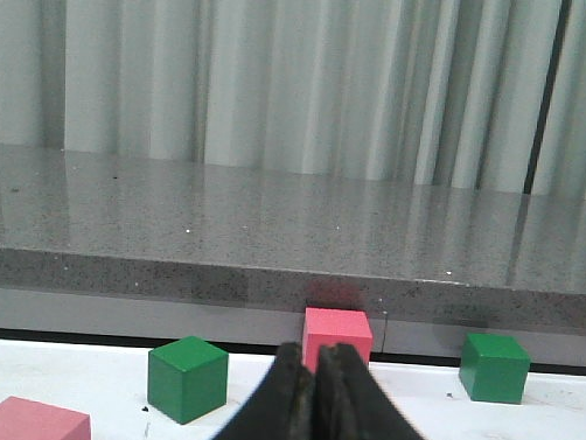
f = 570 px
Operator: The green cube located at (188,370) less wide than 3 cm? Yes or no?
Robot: No.
